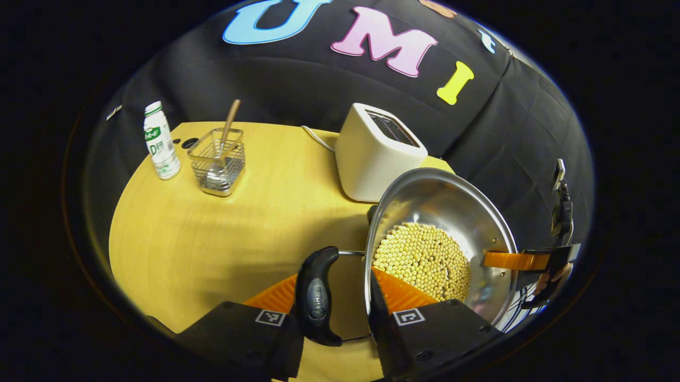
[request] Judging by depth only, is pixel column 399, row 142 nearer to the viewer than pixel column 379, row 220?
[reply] No.
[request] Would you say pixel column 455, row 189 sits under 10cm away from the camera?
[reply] No.
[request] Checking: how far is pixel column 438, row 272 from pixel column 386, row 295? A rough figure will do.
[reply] Looks like 16cm.
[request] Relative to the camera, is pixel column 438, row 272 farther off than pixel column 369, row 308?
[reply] Yes.
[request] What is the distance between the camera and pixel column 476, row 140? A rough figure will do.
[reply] Roughly 75cm.
